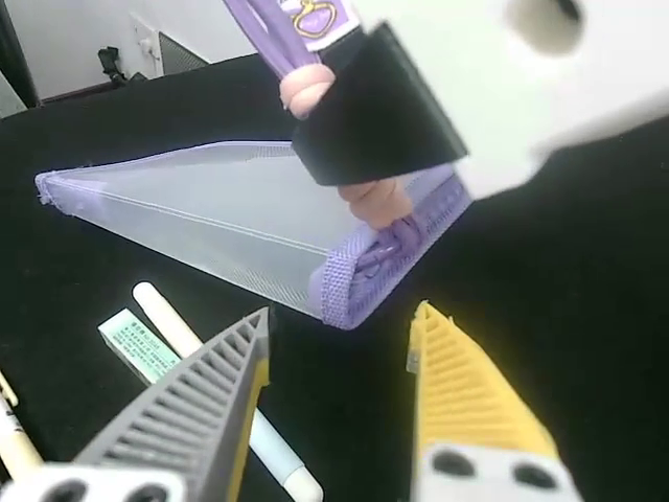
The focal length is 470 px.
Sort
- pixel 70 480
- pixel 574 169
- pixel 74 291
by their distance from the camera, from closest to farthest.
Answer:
1. pixel 70 480
2. pixel 74 291
3. pixel 574 169

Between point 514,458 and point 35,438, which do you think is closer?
point 514,458

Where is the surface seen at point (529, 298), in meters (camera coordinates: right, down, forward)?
(0.124, 0.033, 0.286)

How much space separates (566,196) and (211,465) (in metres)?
0.355

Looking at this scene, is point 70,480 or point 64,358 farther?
point 64,358

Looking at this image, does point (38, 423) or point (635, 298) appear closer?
point (38, 423)

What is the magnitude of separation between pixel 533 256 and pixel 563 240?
3.2cm

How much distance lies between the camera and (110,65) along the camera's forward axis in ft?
4.618

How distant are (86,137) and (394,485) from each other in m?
0.327

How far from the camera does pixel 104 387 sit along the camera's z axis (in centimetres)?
22.8

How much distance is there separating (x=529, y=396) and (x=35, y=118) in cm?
40.2

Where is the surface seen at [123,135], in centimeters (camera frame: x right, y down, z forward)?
(-15.6, -8.6, 37.5)

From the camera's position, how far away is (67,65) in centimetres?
152.0

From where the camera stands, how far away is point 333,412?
8.91 inches

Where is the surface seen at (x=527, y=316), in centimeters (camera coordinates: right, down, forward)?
(11.8, 4.2, 27.6)

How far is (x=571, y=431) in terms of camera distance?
0.746ft

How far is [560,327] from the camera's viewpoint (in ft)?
0.891

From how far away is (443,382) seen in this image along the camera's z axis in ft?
0.327

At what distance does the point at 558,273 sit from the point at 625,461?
0.118 meters

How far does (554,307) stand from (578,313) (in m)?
0.014

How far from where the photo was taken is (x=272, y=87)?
1.471 feet

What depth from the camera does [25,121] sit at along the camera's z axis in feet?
1.235

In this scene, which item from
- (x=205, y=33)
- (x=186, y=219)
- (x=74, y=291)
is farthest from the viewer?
(x=205, y=33)
